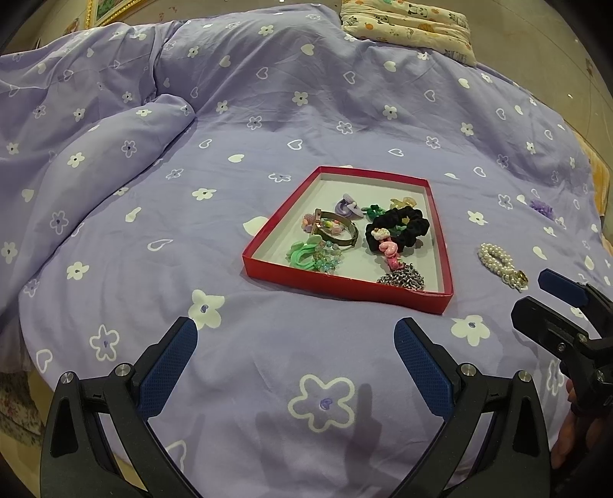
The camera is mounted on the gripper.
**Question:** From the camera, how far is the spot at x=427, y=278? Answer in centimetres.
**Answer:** The depth is 22.9cm.

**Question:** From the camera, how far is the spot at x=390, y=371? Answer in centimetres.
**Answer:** The depth is 14.0cm.

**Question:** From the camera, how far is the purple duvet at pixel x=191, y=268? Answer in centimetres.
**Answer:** The depth is 24.9cm.

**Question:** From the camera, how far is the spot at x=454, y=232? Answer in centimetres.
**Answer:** The depth is 29.5cm.

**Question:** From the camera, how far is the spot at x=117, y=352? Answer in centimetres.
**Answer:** The depth is 18.0cm.

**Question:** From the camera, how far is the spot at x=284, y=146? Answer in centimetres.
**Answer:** The depth is 52.4cm.

